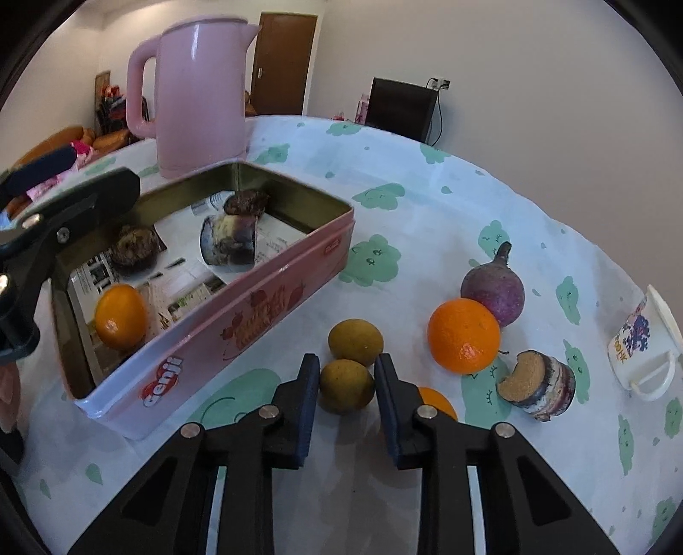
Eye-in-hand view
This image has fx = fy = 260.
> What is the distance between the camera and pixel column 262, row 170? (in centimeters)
The depth is 20.7 centimeters.
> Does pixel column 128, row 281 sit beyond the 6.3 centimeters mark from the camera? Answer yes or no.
Yes
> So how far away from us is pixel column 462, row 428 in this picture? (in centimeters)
I'd say 6.9 centimeters.
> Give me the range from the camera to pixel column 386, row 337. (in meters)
I'd estimate 0.160 meters.
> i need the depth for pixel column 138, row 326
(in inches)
Estimated at 4.4 inches.
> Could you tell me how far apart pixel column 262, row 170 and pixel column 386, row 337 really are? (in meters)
Best guess: 0.176 meters.
